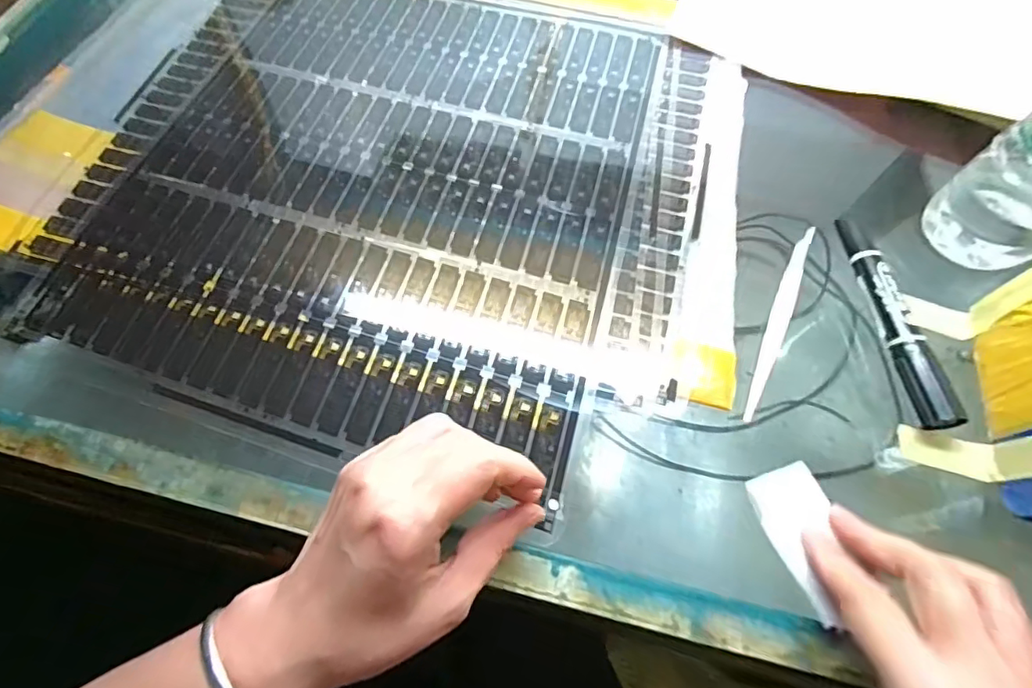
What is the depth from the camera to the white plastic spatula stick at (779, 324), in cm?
32.6
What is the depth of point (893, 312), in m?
0.312
